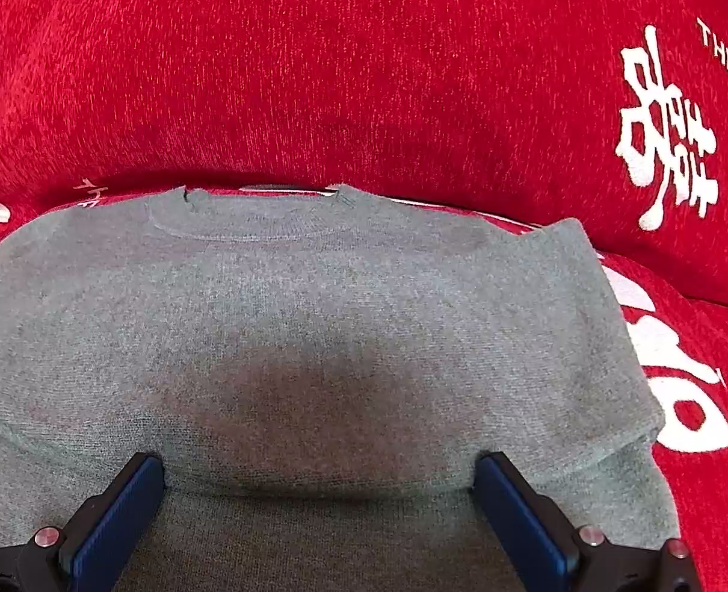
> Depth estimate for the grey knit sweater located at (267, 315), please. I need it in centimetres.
14.9 centimetres
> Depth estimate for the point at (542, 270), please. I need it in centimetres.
19.7 centimetres
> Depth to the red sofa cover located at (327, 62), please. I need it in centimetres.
22.4 centimetres
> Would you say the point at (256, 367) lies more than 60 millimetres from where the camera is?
Yes
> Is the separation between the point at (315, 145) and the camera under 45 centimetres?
Yes
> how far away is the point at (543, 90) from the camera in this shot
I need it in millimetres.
226 millimetres
